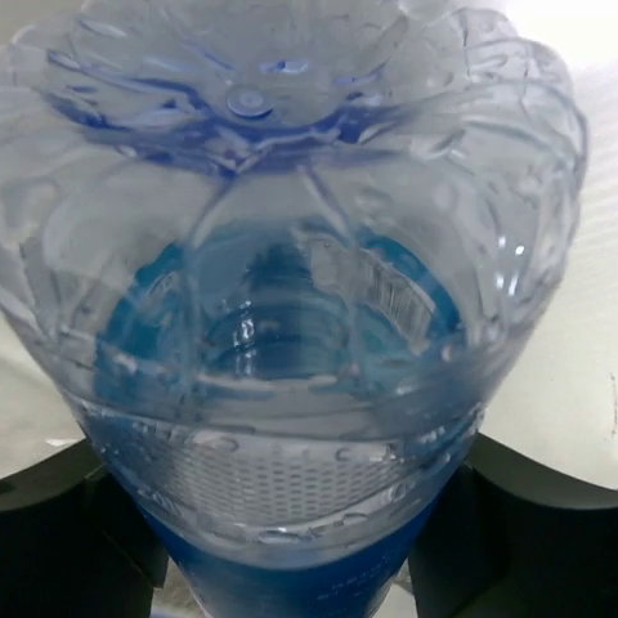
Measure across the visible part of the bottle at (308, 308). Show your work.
Real size: about 14.9 cm
Edge pixels: (0, 308), (543, 308)
Size in pixels = 543 - 0 = 543 px
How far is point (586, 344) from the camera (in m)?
0.143
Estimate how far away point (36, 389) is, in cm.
17.2
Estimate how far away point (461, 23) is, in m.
0.087
